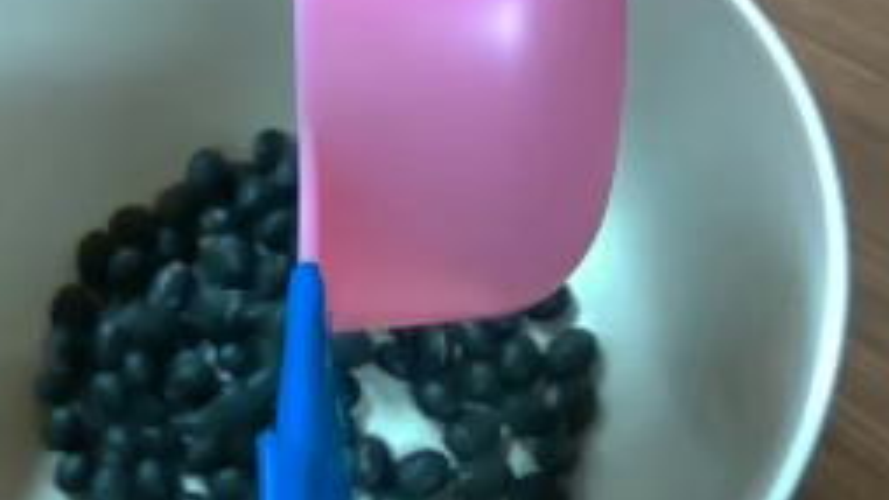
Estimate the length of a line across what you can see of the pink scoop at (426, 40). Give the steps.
Actual size: about 3.5 cm
Opposite edges: (299, 40), (624, 40)
Apparent size = 624 - 299 = 325 px
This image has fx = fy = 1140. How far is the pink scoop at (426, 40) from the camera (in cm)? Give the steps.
Depth = focal length * actual size / apparent size = 1140 * 3.5 / 325 = 12.3 cm
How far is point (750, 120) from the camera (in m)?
0.17
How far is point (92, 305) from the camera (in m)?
0.24
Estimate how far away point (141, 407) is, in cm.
22.4
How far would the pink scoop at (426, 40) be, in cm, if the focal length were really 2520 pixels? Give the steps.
Depth = focal length * actual size / apparent size = 2520 * 3.5 / 325 = 27.1 cm
